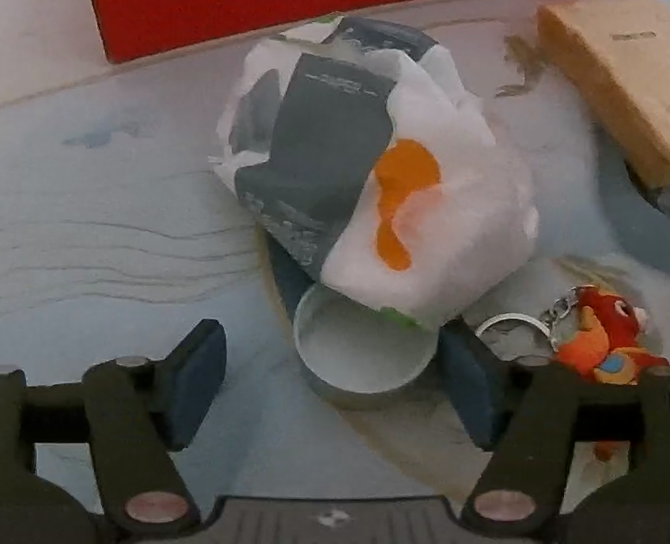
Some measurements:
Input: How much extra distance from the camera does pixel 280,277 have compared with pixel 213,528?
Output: 127 mm
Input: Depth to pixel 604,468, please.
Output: 151 mm
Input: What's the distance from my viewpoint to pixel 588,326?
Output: 168 mm
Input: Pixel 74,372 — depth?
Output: 167 mm
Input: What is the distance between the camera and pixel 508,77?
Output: 248 mm
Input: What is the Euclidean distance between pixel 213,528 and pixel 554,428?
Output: 49 mm
